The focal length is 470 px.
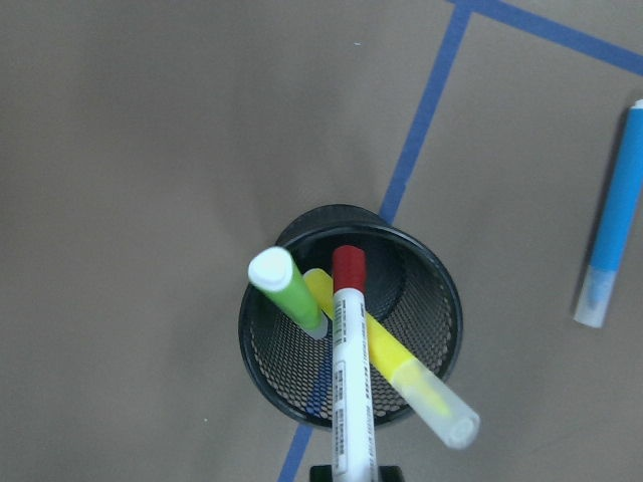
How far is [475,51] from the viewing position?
0.842ft

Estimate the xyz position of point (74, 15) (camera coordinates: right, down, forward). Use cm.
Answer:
(-13.3, -12.2, 25.0)

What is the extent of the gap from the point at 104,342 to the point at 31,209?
8.9 cm

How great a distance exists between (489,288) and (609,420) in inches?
4.85

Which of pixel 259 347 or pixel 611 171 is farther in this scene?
pixel 611 171

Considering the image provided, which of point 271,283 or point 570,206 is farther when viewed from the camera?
point 570,206

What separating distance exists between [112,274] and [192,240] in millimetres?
52

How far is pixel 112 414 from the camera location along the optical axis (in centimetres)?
29.2

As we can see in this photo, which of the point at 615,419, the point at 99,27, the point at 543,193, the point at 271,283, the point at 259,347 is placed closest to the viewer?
the point at 271,283

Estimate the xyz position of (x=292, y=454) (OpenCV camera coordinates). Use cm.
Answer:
(-1.9, 13.7, 30.1)

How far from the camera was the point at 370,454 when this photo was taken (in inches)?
6.24

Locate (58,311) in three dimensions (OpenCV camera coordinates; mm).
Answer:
(-158, 41, 279)

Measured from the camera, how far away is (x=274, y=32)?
253 mm

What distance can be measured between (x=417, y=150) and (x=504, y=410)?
0.174 meters

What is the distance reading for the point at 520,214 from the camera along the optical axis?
27.3cm

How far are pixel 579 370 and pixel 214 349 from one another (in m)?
0.228

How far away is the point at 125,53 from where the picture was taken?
0.832 ft

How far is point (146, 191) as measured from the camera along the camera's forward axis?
0.878ft

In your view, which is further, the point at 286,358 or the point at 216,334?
the point at 216,334

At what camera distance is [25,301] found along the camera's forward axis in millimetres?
278

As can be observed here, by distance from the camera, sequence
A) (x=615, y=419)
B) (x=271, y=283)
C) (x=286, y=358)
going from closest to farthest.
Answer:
(x=271, y=283) < (x=286, y=358) < (x=615, y=419)

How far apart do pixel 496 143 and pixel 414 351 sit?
134mm

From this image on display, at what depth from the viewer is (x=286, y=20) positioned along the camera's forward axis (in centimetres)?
25.2
